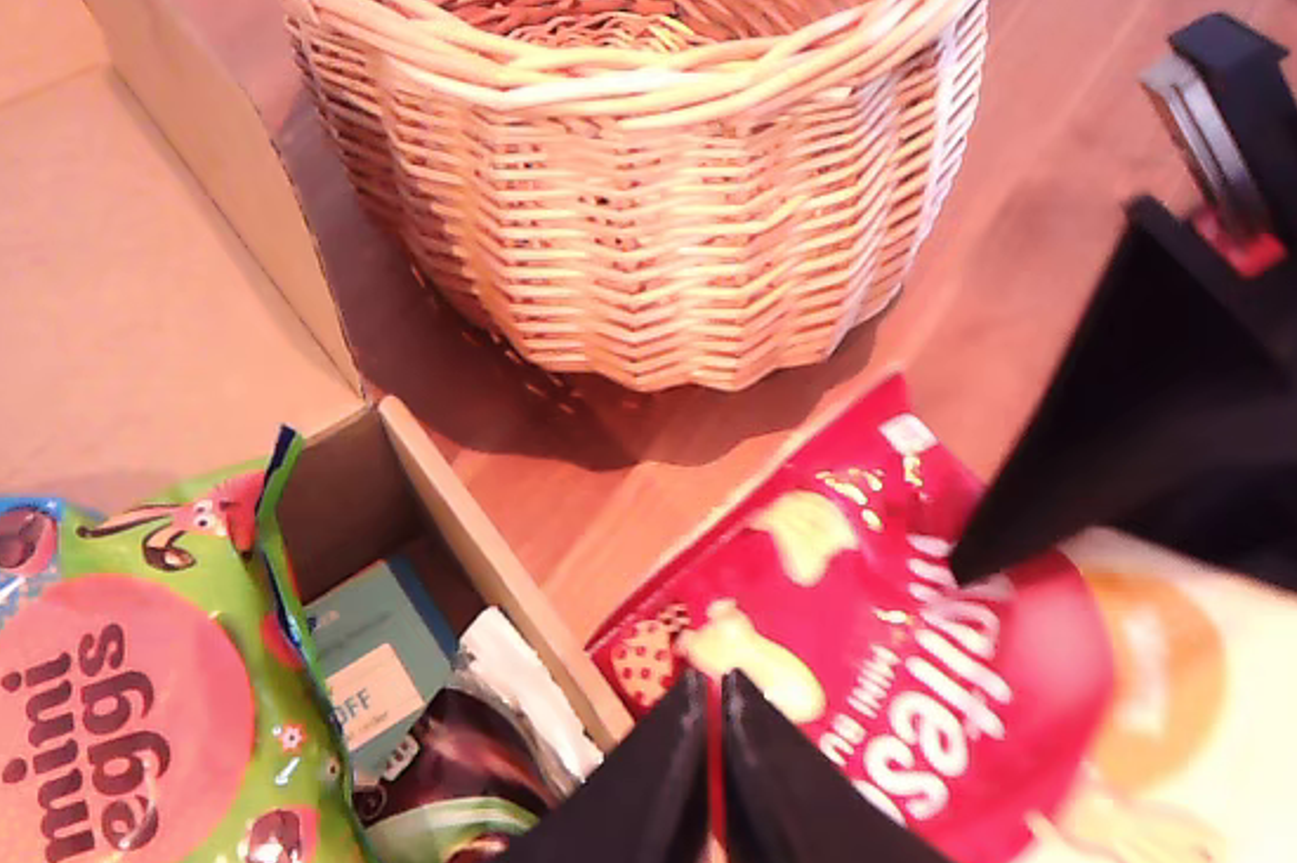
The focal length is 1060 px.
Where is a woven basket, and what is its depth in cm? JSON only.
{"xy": [656, 128], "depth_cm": 23.0}
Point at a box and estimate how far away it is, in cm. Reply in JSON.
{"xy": [123, 307], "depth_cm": 27.4}
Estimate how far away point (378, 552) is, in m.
0.295
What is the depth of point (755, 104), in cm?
23.0
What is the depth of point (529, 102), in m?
0.230
